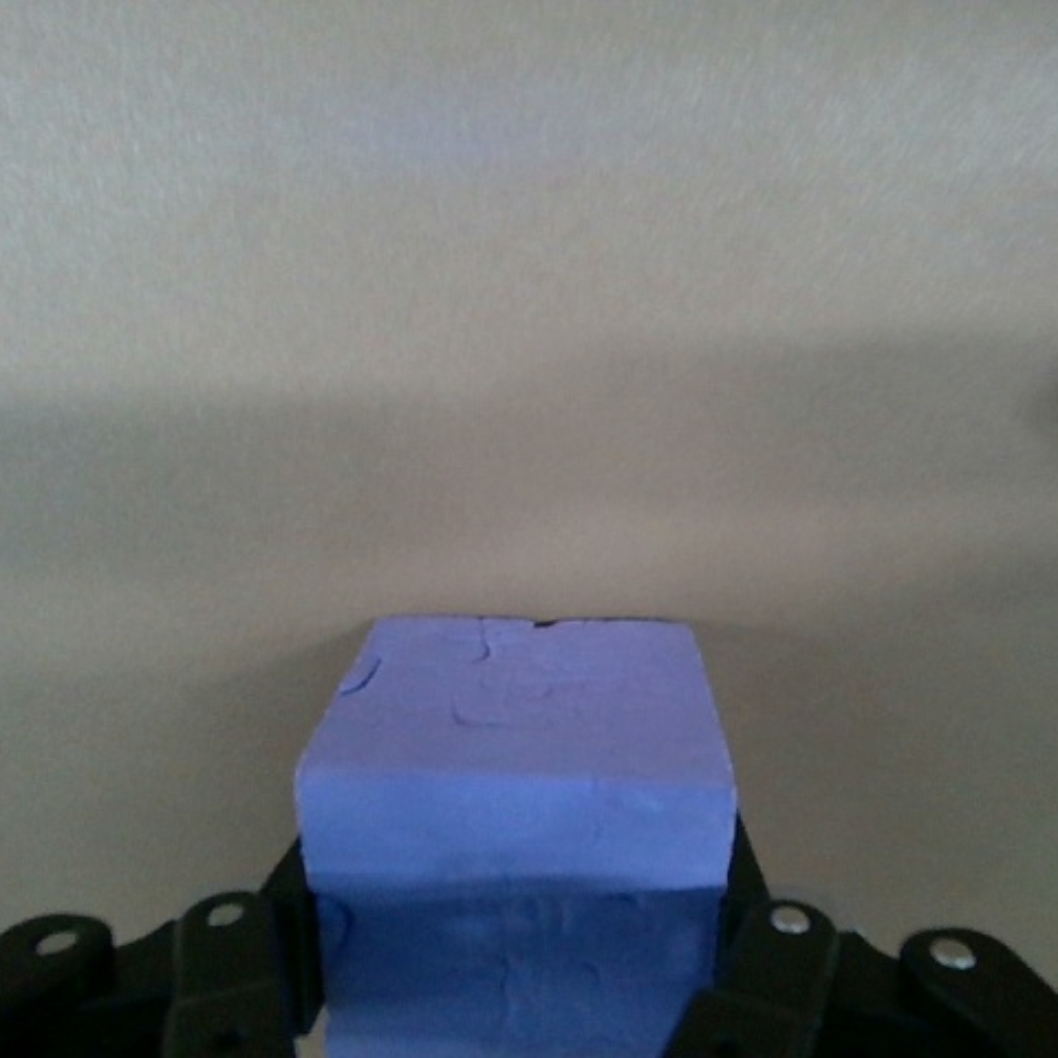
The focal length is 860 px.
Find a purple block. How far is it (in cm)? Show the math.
Location: (516, 783)
Opposite edges: (302, 835), (730, 839)
Span in the image = √((730 - 302)² + (839 - 835)²) = 428 px
True span ≈ 5.9 cm
Depth = focal length × true span / span in the image = 860 × 5.9 / 428 = 11.9 cm
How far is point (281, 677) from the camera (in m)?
0.166
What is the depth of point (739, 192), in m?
0.146
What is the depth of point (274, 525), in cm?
15.7
